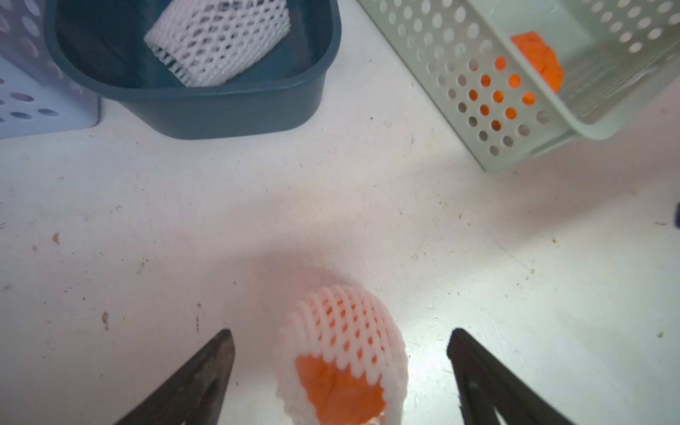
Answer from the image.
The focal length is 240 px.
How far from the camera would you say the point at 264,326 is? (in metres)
0.16
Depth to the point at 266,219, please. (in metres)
0.18
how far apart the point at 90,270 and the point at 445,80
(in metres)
0.30
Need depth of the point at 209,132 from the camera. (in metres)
0.17
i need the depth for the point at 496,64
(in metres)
0.16
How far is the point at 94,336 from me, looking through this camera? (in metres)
0.15
